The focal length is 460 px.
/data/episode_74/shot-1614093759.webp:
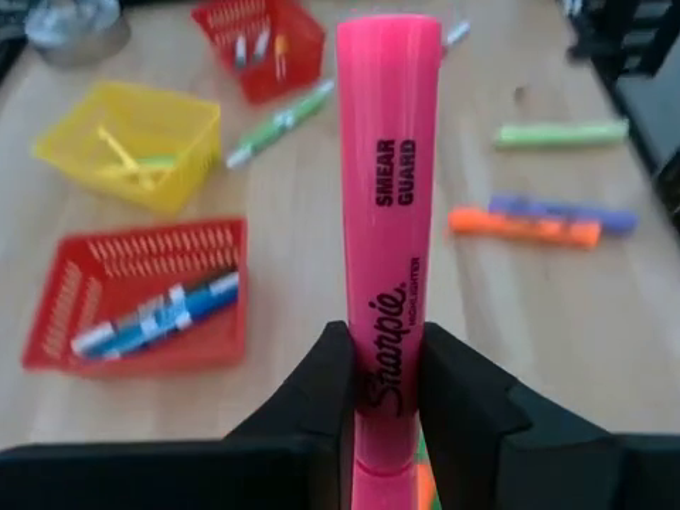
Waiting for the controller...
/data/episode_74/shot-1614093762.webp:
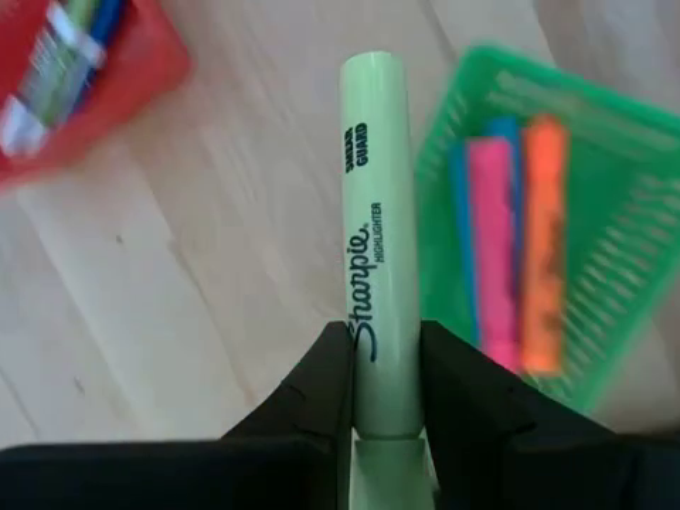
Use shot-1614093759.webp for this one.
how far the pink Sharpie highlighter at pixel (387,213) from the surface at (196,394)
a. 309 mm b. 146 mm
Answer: a.
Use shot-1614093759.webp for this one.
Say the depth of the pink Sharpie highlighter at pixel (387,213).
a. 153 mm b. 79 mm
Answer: b.
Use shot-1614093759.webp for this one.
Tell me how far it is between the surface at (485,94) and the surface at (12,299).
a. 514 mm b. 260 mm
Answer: a.
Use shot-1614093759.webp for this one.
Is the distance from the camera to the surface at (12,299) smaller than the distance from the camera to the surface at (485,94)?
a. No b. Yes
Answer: b.
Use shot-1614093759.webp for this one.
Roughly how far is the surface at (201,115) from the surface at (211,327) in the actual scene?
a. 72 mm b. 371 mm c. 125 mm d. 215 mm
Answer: d.
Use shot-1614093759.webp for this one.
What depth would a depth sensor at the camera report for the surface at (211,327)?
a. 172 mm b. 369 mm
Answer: b.
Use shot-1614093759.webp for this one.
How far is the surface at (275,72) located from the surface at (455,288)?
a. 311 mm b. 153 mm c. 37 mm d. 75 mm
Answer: a.
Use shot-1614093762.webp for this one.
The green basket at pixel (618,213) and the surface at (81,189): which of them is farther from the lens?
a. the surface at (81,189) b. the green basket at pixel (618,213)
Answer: a.
